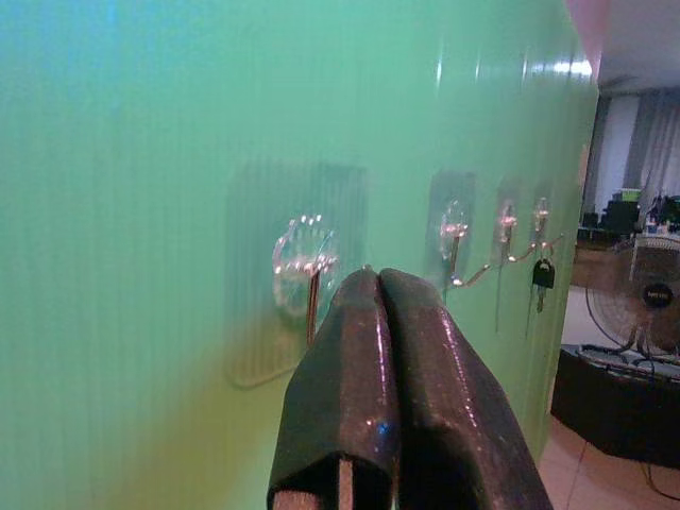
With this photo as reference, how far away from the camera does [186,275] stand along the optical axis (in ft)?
0.343

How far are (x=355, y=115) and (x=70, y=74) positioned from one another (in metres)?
0.088

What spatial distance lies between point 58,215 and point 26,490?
5.4 cm

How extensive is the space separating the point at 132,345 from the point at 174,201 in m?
0.034

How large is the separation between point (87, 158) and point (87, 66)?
0.017 metres

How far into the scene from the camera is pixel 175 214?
10.0 centimetres

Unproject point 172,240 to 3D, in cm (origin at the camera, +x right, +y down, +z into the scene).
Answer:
(-4.0, -0.3, 10.0)

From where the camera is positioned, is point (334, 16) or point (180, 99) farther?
point (334, 16)

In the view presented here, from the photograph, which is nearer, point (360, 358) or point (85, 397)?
point (360, 358)

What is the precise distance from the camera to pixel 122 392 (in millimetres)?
97

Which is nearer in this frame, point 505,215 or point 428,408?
point 428,408

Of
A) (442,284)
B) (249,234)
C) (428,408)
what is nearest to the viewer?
(428,408)

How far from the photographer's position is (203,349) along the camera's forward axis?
112 millimetres

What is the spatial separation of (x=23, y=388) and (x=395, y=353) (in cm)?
7.1

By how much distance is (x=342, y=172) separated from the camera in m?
0.146

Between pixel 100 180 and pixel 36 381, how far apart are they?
0.041 meters

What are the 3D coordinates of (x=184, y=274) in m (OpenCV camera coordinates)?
(-0.038, 0.005, 0.104)

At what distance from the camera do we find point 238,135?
110 millimetres

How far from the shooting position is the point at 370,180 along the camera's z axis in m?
0.160

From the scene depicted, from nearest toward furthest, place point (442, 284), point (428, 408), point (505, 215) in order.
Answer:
point (428, 408)
point (442, 284)
point (505, 215)

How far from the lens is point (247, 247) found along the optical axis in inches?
4.64

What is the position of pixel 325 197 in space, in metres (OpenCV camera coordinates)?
(-0.006, -0.018, 0.140)

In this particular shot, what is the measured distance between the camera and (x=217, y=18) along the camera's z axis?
0.100 metres
